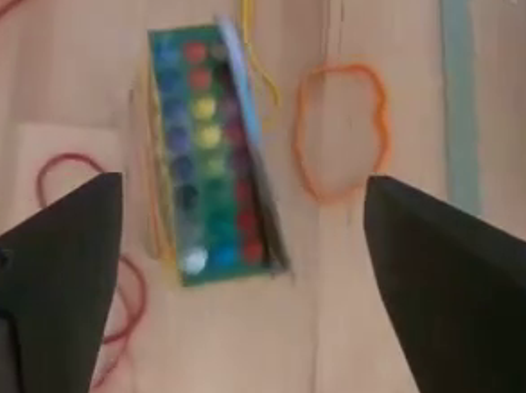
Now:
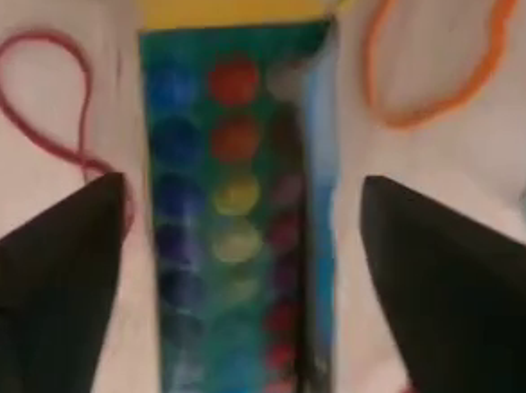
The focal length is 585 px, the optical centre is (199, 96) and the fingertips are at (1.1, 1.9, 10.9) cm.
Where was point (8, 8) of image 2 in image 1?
[51, 140]
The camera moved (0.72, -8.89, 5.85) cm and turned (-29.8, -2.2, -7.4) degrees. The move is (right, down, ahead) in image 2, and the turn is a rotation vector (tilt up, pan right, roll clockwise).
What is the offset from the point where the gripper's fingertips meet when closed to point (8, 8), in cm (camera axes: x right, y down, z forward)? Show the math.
Match in image 1: (51, 140)
Lens distortion: small
Corrected for the turn = (51, 140) rotated by (29.8, 2.2, 7.4) degrees = (76, -202)
Parallax in y = -202 - 8 = -210 px
Pixels from centre = -202 - 96 = -298 px
Depth = (focal length * move down - pixels from centre * move ahead) / parallax = (585 * (-8.89) - (-298) * 5.85) / (-210) = (-5200.65 - (-1743.3)) / (-210) = -3457.35 / (-210) = 16.5 cm
Right of the camera = (x - centre x) * depth / focal length = (8 - 199) * 16.5 / 585 = -5.4 cm
Down from the camera = (y - centre y) * depth / focal length = (8 - 96) * 16.5 / 585 = -2.5 cm
Offset = (right, down, depth) - fingertips = (-5.4, -2.5, 16.5) - (1.1, 1.9, 10.9) = (-6.5, -4.4, 5.6) cm
If I closed now, would that point be between the fingertips? no
